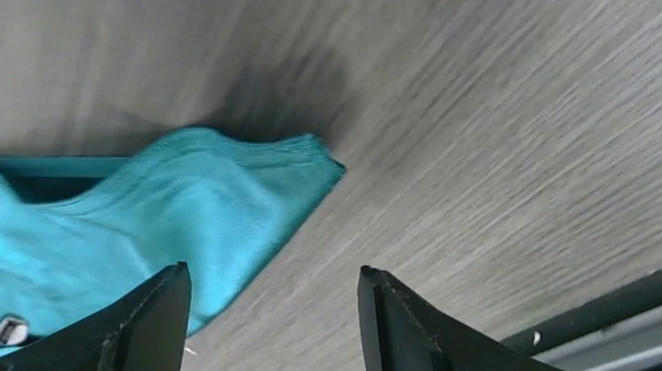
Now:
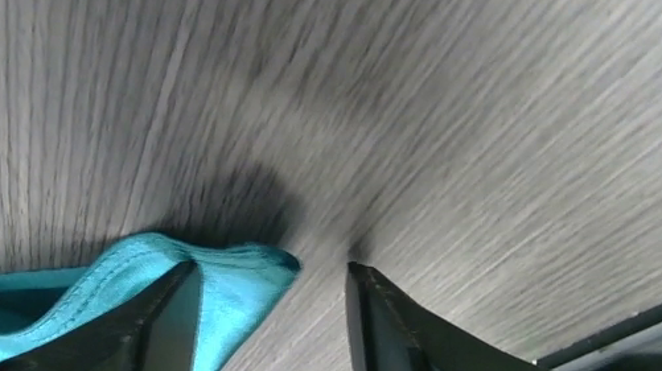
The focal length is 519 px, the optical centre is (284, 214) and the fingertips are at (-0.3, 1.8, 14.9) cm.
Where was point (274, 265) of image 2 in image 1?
[325, 162]
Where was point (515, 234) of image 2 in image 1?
[556, 162]
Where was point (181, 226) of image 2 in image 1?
[240, 115]
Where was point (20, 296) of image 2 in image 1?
[62, 182]
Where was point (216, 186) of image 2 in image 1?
[285, 70]
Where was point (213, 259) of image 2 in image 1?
[260, 159]
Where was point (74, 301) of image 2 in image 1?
[111, 192]
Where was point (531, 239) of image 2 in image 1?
[569, 170]
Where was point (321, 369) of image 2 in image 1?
[334, 309]
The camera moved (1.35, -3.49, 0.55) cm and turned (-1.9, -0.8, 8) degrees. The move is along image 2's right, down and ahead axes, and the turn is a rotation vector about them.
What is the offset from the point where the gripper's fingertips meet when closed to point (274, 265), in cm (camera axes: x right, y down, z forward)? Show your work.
In image 1: (325, 162)
Lens distortion: small
Corrected for the turn = (325, 162) rotated by (1.9, 0.8, -8) degrees = (324, 139)
Disparity in y = 139 − 265 = -126 px
Pixels from centre = 139 − 214 = -75 px
Depth = (focal length × move down − pixels from centre × move ahead) ÷ disparity = (519 × (-3.49) − (-75) × 0.55) ÷ (-126) = (-1811.31 − (-41.25)) ÷ (-126) = -1770.06 ÷ (-126) = 14.0 cm
Right of the camera = (x − centre x) × depth ÷ focal length = (274 − 284) × 14.0 ÷ 519 = -0.3 cm
Down from the camera = (y − centre y) × depth ÷ focal length = (265 − 214) × 14.0 ÷ 519 = 1.4 cm
Offset = (right, down, depth) − fingertips = (-0.3, 1.4, 14.0) − (-0.3, 1.8, 14.9) = (0.0, -0.4, -0.9) cm
Between the fingers? yes
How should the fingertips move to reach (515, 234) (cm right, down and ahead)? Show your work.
In image 1: (556, 162)
Lens distortion: small
Corrected for the turn = (556, 162) rotated by (1.9, 0.8, -8) degrees = (555, 106)
Disparity in y = 106 − 234 = -128 px
Pixels from centre = 106 − 214 = -108 px
Depth = (focal length × move down − pixels from centre × move ahead) ÷ disparity = (519 × (-3.49) − (-108) × 0.55) ÷ (-128) = (-1811.31 − (-59.4)) ÷ (-128) = -1751.91 ÷ (-128) = 13.7 cm
Right of the camera = (x − centre x) × depth ÷ focal length = (515 − 284) × 13.7 ÷ 519 = 6.1 cm
Down from the camera = (y − centre y) × depth ÷ focal length = (234 − 214) × 13.7 ÷ 519 = 0.5 cm
Offset = (right, down, depth) − fingertips = (6.1, 0.5, 13.7) − (-0.3, 1.8, 14.9) = (6.4, -1.3, -1.2) cm
Between the fingers? no
